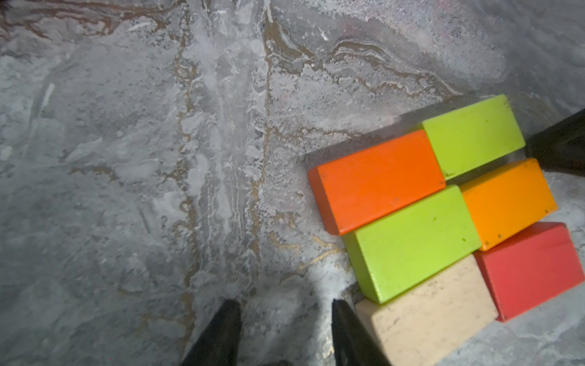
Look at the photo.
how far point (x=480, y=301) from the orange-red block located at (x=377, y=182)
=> 68 millimetres
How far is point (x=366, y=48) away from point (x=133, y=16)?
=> 112 millimetres
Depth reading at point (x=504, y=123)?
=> 125 millimetres
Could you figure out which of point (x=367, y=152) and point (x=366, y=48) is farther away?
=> point (x=366, y=48)
